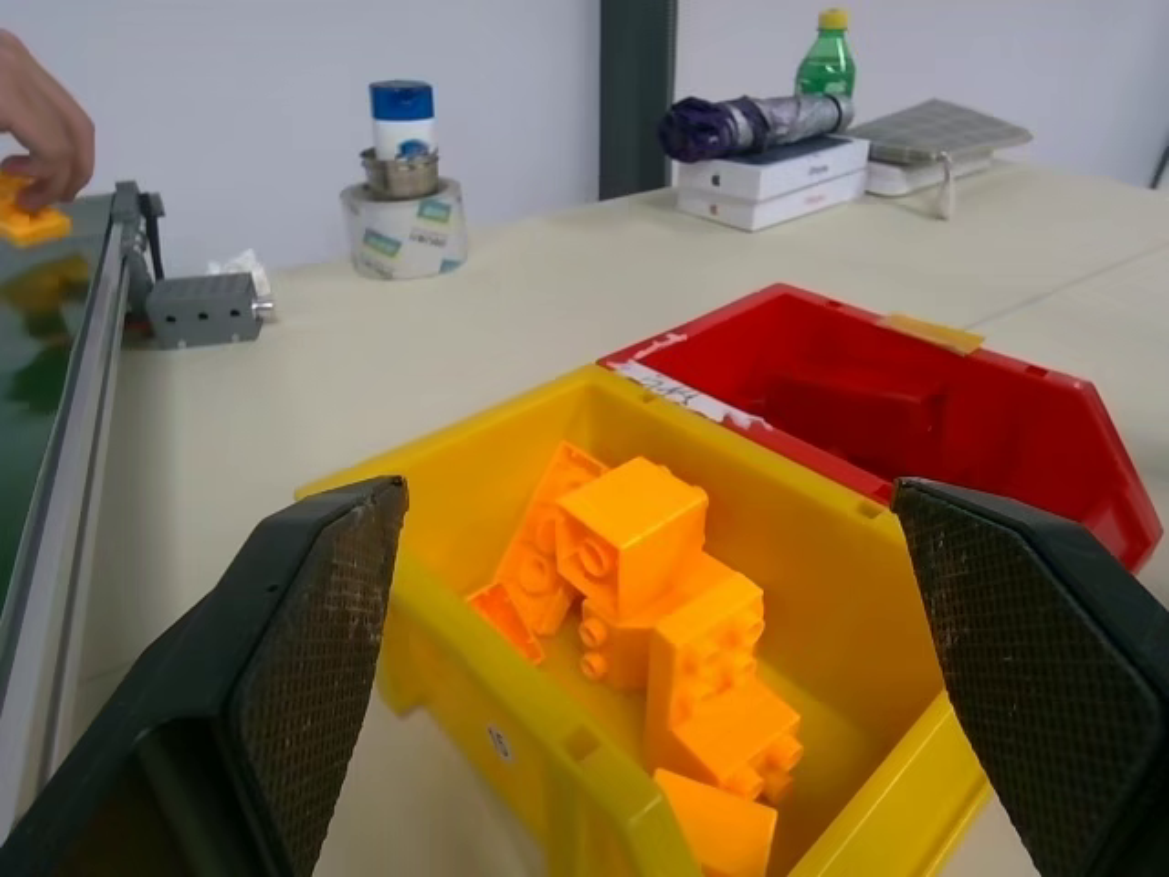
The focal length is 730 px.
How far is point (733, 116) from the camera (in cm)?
62.5
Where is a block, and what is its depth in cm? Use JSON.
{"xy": [631, 528], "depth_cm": 21.5}
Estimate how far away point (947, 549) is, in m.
0.09
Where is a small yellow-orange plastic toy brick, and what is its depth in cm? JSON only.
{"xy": [494, 594], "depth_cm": 24.6}
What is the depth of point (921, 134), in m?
0.73
